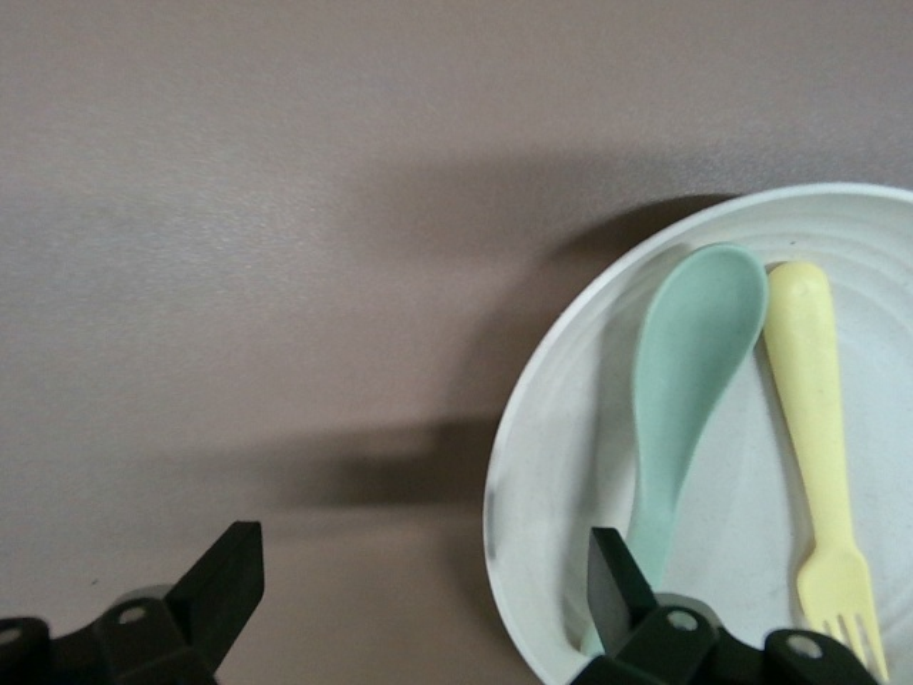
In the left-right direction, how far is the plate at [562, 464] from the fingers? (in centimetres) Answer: right: 4.6
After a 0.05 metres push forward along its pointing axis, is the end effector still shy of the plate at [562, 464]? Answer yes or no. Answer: No.
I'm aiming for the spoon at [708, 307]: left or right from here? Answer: right
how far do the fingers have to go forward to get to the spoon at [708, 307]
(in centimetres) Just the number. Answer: 1.1
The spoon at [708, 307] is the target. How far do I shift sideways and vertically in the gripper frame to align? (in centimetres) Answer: right: 8.6, then up: 7.4
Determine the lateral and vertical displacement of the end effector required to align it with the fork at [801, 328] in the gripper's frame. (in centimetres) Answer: right: 12.1, then up: 6.7
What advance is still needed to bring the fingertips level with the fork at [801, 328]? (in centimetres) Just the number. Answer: 2.0
